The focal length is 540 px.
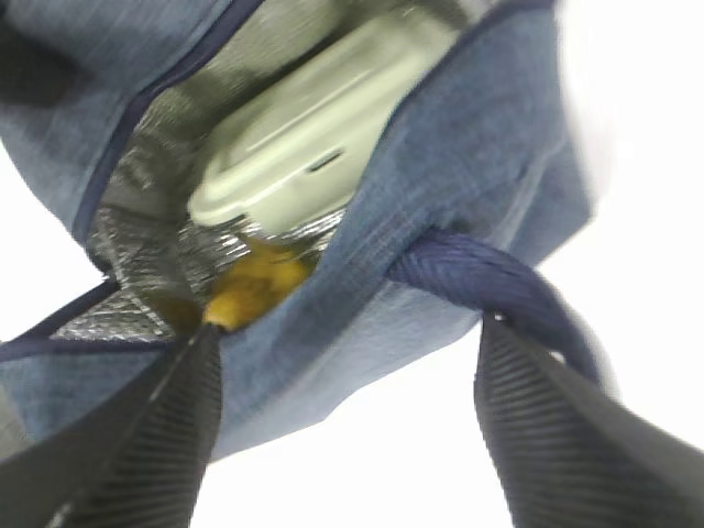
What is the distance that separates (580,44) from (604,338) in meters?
0.167

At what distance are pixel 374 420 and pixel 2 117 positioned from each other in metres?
0.246

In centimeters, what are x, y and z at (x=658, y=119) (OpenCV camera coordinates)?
(16.7, -6.9, 30.0)

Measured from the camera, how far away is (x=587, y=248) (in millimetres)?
305

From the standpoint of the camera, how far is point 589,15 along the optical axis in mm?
310

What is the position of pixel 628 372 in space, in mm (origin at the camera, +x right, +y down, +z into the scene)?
(150, 70, 298)

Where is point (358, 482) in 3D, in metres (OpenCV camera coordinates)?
(0.002, 0.145, 0.329)

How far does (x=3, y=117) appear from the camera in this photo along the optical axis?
0.201m

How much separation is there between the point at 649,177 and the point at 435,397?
0.172m

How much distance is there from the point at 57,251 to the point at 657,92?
39.9cm

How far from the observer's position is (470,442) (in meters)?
0.316

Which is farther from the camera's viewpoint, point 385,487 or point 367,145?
point 385,487

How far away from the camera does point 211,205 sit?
0.247 meters

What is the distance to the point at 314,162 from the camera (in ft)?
0.781

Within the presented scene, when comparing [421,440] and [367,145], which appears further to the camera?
[421,440]

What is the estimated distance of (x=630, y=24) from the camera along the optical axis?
0.999ft

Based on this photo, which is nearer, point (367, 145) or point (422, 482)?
point (367, 145)

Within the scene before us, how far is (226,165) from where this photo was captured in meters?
0.253

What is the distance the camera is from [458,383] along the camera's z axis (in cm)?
31.5

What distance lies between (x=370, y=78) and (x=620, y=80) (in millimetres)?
157

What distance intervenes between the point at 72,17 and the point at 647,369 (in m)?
0.314
